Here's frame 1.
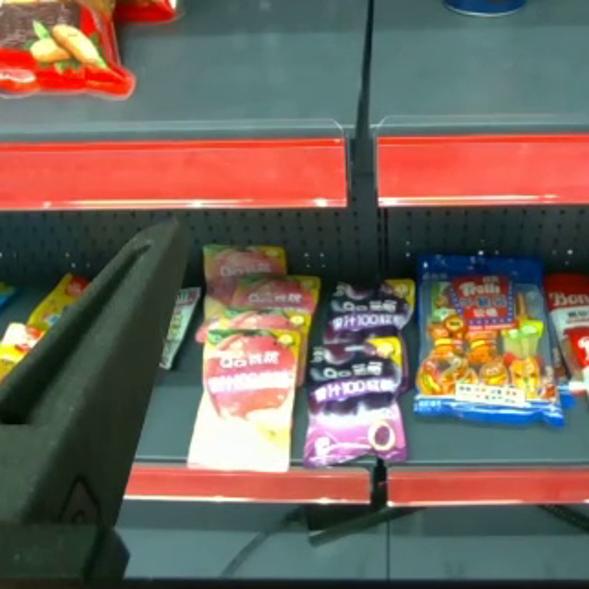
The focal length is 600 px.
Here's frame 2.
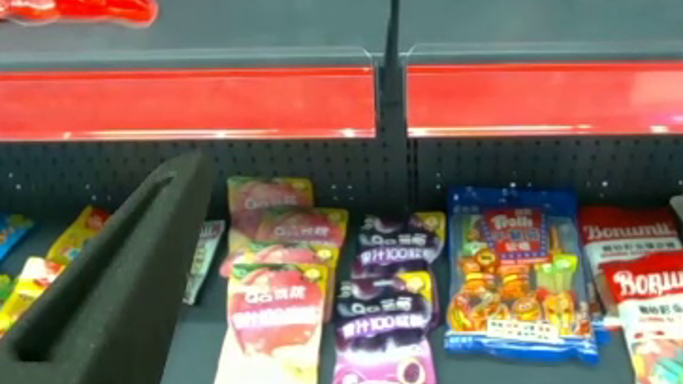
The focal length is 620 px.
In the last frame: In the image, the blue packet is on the right.
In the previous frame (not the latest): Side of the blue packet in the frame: right.
